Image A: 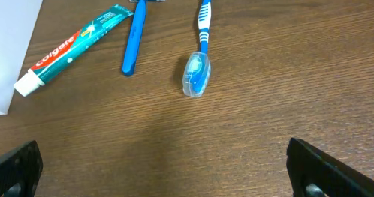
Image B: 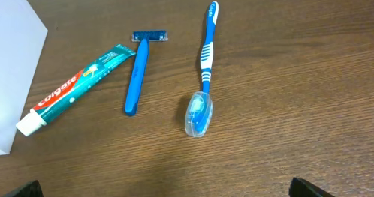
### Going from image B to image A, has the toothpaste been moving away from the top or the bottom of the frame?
the bottom

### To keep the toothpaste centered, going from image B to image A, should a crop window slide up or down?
up

